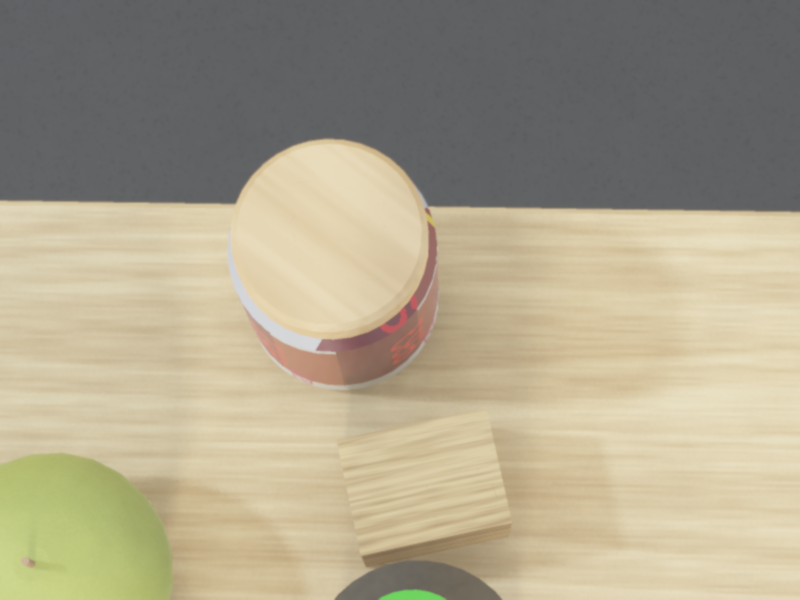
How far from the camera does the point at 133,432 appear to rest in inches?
29.46

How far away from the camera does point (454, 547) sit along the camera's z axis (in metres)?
0.735

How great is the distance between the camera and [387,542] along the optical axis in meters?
0.695

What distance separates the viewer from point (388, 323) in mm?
673

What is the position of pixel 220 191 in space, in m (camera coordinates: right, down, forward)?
(-0.112, -0.068, 1.391)

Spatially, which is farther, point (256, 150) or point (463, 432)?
point (256, 150)

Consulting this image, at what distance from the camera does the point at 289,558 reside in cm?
73.8

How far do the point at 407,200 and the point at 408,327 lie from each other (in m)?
0.046

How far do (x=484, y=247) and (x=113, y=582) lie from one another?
0.177m

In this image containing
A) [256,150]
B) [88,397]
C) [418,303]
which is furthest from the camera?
[256,150]

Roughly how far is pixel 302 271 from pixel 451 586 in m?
0.122

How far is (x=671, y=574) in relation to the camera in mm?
735

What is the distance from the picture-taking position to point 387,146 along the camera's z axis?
1.395 m

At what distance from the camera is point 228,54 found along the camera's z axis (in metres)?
1.409

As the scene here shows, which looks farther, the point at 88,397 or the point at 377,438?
the point at 88,397

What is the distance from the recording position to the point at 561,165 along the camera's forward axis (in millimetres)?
1390

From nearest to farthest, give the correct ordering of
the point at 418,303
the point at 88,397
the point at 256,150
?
1. the point at 418,303
2. the point at 88,397
3. the point at 256,150

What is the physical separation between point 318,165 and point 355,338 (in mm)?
53

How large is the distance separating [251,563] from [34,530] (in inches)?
3.61

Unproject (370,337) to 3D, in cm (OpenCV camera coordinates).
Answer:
(-0.9, 1.1, 67.3)

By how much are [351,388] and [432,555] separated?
62mm

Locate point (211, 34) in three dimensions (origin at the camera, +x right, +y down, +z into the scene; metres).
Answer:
(-0.120, -0.169, 1.412)
